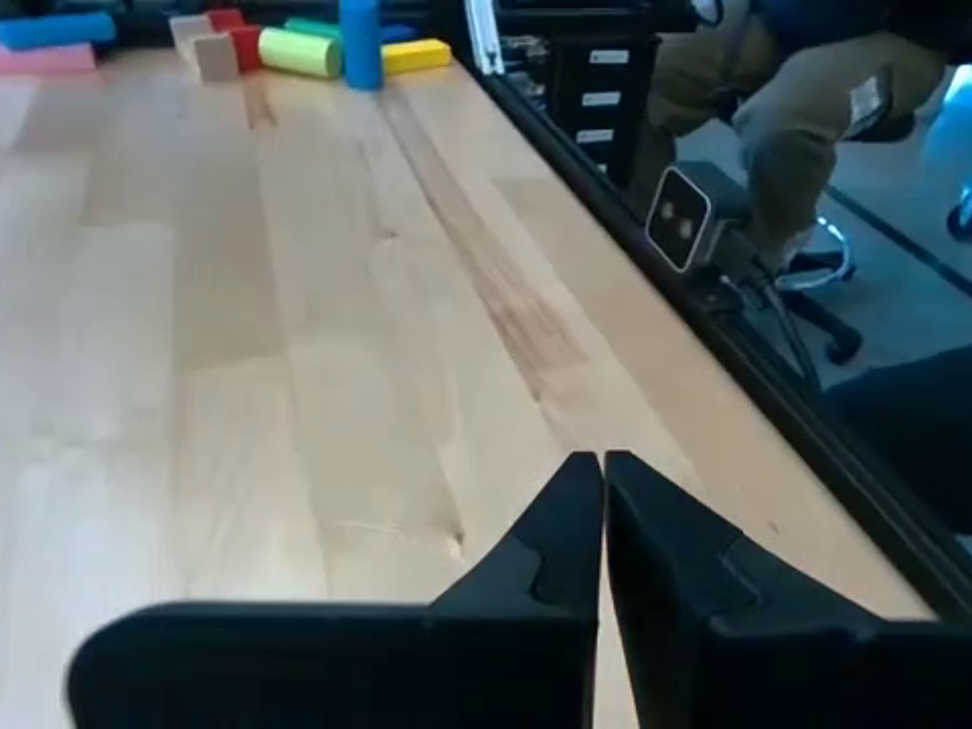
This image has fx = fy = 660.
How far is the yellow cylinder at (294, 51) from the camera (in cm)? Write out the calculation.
True size: about 6.6 cm
Edges: (260, 45), (339, 60)
Size in pixels = sqrt((339 - 260)^2 + (60 - 45)^2) = 80 px
Depth = focal length * true size / size in pixels = 660 * 6.6 / 80 = 54.5 cm
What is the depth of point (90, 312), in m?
0.291
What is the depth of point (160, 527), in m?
0.215
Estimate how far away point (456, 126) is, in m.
0.474
